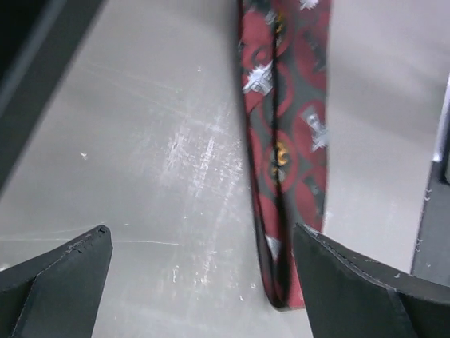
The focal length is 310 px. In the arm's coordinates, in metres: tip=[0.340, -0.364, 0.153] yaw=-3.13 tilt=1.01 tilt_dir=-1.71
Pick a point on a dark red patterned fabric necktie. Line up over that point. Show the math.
Dark red patterned fabric necktie: pixel (282, 32)
Where the gripper would land: (165, 231)
Error right in the image ≈ 0.114 m
Error up in the image ≈ 0.203 m
Image right, in the arm's axes = (cos(yaw), sin(yaw)) = (cos(-3.13), sin(-3.13)) = (-1.000, -0.012)
Image up, in the arm's axes = (-sin(yaw), cos(yaw)) = (0.012, -1.000)
Move = error right · image right + error up · image up = 0.114 · (-1.000, -0.012) + 0.203 · (0.012, -1.000) = (-0.112, -0.204) m
Goal = tip + move = (0.340, -0.364) + (-0.112, -0.204) = (0.228, -0.568) m
Length of the move = √((-0.112)² + (-0.204)²) = 0.233 m
Lined up to begin with (within 0.02 m)? 0.233 ≥ 0.02, so no
